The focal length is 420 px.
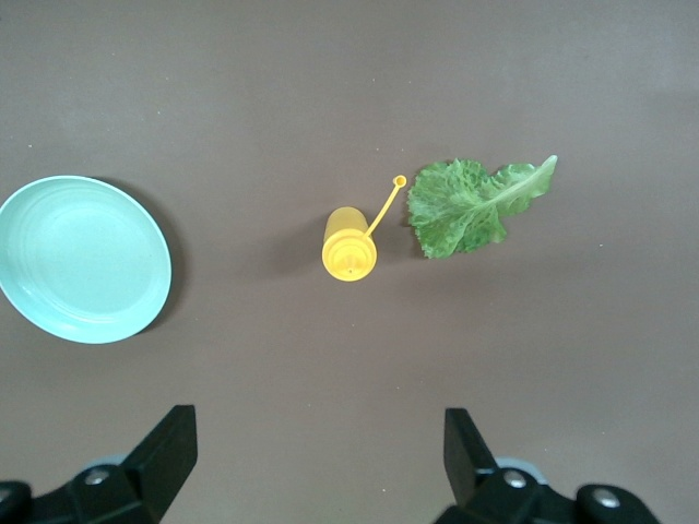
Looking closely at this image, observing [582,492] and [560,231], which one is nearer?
[582,492]

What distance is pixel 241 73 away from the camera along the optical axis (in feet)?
1.49

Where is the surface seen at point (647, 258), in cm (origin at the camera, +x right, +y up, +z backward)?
(37.3, 0.7, -53.0)

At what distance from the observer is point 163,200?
0.49 metres

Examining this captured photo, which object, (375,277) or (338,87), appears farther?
(375,277)

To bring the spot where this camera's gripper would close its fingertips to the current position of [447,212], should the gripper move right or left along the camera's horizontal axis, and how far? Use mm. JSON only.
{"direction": "right", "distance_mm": 120}

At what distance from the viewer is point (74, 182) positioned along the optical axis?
460 millimetres

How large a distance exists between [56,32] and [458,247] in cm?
49.6

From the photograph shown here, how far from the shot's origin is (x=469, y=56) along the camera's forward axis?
458 millimetres

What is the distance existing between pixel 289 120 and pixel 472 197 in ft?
0.73

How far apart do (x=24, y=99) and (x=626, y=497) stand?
0.59 m

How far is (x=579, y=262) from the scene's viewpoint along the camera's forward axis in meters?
0.53

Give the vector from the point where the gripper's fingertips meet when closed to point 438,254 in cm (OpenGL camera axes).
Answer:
(11.2, 7.0, -33.3)

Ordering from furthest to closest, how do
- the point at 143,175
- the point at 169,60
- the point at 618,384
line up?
the point at 618,384 > the point at 143,175 > the point at 169,60

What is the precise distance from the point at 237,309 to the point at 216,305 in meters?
0.03

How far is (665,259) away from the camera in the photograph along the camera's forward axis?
1.744 ft

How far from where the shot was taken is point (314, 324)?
0.54 m

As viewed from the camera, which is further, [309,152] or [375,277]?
[375,277]

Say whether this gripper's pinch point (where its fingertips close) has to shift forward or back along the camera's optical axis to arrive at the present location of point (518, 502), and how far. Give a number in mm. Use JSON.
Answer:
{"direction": "back", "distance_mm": 68}

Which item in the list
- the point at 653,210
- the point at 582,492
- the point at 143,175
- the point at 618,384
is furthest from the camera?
the point at 618,384

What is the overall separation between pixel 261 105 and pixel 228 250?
0.17 m

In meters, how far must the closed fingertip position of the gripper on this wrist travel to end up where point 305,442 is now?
0.47

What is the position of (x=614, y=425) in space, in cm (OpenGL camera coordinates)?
(37.5, -23.1, -59.8)

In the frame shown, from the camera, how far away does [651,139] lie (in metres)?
0.49

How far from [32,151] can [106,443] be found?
388mm

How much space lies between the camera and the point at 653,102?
0.48 m

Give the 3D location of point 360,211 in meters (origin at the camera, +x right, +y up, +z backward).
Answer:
(0.010, 0.062, -0.500)
